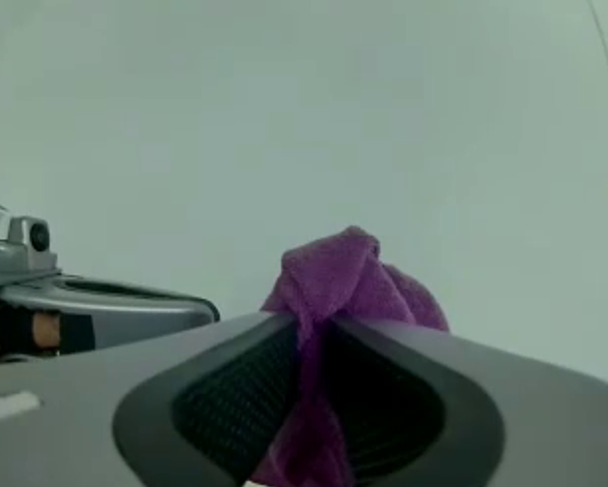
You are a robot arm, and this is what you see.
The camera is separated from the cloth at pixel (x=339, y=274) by 120 millimeters.
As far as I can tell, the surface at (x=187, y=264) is 324 millimeters from the camera.
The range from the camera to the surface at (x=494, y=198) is 331 millimeters.
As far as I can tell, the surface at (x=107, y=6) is 267 millimeters from the camera.
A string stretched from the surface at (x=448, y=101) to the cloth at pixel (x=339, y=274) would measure 316 millimeters.
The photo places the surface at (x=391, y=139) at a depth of 324 millimeters.
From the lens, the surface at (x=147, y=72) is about 288 millimeters away.
